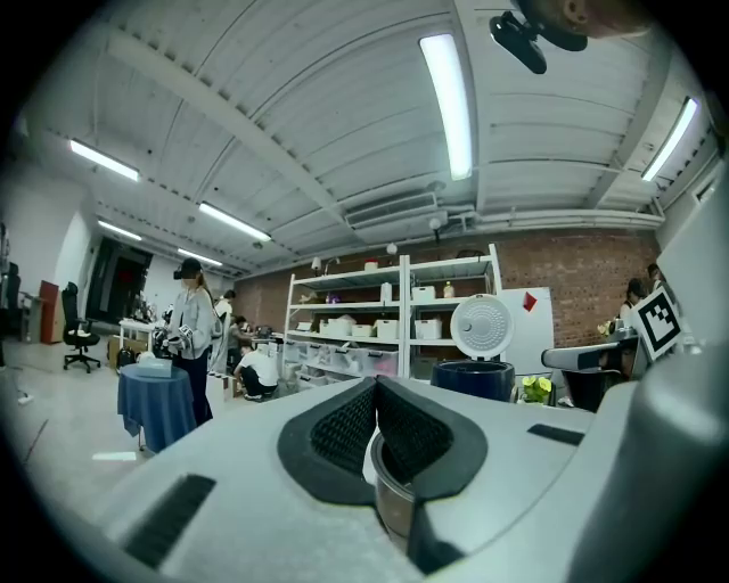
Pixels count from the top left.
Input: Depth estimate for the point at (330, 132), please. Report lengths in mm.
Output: 1275 millimeters.
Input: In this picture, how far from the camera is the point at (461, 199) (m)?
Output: 2.059 meters.
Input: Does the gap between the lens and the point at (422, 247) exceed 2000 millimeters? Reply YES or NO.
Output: YES.
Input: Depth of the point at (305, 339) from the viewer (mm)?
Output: 2664 millimeters.
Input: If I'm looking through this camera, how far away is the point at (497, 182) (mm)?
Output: 1644 millimeters.
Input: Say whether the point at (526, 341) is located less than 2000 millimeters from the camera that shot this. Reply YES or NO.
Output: YES.
